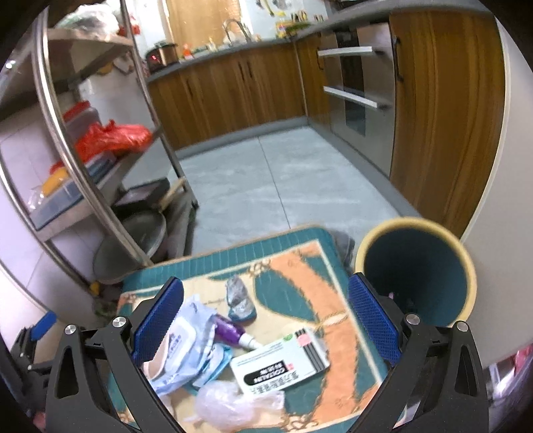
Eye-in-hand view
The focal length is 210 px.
Prompt: What gripper opening do I need for the crumpled grey wrapper located at 238,296?
Response: 3.9 cm.

Prompt: Between the patterned mat located at 300,266 and the white medicine box located at 283,360, which is further from where the shot was taken?
Response: The patterned mat.

